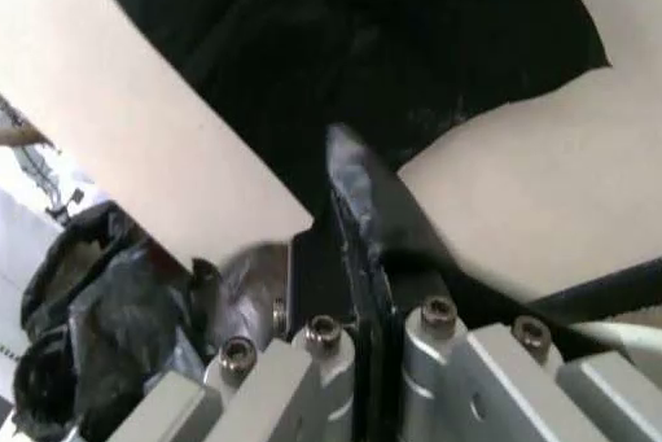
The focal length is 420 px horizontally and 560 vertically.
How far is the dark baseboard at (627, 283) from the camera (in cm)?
48.0
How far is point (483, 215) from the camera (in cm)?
52.5
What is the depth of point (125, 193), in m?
0.75
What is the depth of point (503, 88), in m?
0.39
